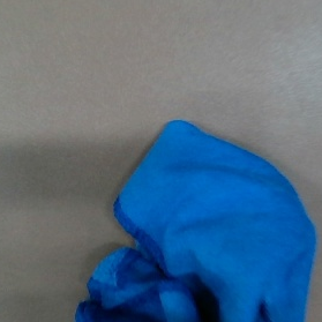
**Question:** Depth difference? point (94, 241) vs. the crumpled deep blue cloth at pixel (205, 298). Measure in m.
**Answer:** Approximately 0.046 m.

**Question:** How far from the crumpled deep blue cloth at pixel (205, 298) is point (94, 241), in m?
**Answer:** Approximately 0.068 m.

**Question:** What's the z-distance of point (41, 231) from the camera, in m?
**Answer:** Approximately 0.215 m.

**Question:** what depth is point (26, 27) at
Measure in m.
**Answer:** Approximately 0.206 m.

